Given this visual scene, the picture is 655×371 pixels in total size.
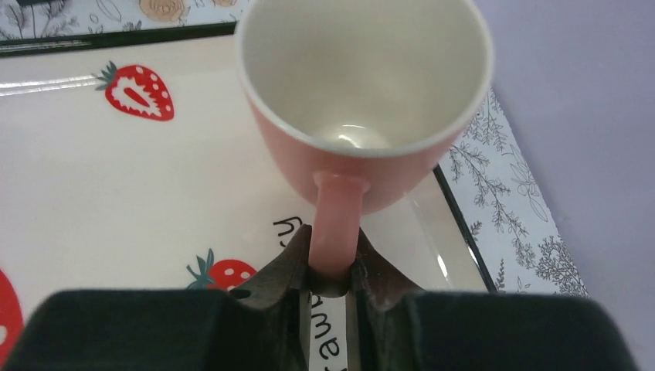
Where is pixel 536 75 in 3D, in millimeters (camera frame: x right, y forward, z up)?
(151, 242, 83)

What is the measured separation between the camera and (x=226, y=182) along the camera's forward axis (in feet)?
0.613

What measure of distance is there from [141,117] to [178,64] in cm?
4.1

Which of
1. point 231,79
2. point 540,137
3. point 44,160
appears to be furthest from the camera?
point 540,137

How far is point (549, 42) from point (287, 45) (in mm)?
199

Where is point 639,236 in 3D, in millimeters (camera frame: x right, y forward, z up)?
(192, 205, -29)

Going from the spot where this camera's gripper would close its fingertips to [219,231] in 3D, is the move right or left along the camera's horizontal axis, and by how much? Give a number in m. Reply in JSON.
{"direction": "left", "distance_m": 0.058}

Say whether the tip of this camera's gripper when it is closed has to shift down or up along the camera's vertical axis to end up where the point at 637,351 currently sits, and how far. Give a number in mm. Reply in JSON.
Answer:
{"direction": "down", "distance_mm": 90}

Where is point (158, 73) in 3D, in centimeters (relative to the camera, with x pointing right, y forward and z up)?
(-10.1, 19.5, 6.8)

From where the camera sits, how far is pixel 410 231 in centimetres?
20.9

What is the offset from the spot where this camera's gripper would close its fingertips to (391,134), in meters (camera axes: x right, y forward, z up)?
(0.032, 0.022, 0.046)

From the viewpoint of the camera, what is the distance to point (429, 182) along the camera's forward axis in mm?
223

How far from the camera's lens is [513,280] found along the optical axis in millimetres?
223

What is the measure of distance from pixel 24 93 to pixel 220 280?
0.461 feet

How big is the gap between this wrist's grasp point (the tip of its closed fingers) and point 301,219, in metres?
0.046

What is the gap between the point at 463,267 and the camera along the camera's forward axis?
21.2 cm

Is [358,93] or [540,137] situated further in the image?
[540,137]

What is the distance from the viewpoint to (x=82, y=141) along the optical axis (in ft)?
0.565

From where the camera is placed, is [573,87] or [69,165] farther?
[573,87]

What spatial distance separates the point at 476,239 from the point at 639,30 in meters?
0.149

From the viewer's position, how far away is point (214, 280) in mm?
170

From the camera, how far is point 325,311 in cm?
18.0

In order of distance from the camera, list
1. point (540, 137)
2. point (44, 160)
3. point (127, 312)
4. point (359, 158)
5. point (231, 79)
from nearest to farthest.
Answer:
point (127, 312), point (359, 158), point (44, 160), point (231, 79), point (540, 137)

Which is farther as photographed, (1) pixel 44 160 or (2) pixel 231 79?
(2) pixel 231 79

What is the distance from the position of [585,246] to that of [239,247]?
23.9cm

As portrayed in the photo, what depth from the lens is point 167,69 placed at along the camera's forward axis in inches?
7.77

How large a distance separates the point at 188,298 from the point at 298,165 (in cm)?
8.2
